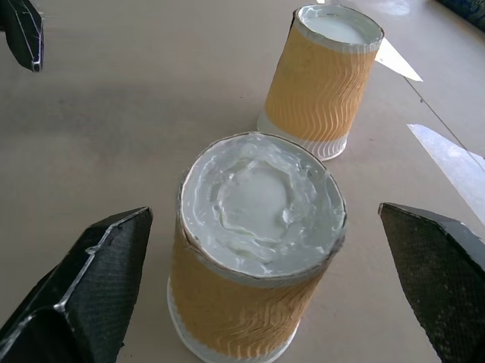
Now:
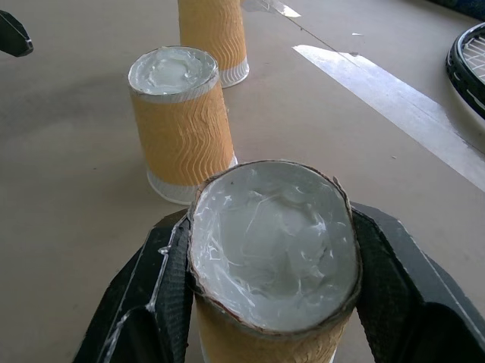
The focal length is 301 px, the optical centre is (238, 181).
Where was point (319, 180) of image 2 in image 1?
moved
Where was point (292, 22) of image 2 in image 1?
[411, 87]
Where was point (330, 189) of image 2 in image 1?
moved
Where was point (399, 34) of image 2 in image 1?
out of view
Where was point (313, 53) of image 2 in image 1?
[434, 142]
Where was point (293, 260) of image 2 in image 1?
moved
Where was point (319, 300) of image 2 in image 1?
moved
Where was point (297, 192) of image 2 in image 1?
moved
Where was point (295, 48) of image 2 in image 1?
[411, 127]
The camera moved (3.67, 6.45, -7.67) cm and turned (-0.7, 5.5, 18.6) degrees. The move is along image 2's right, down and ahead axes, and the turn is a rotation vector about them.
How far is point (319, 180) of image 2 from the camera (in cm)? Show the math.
In image 1: it moved, so can't triangulate
Depth by eye ≈ 9.6 cm
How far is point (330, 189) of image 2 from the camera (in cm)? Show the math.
In image 1: it moved, so can't triangulate
Depth by eye ≈ 9.3 cm
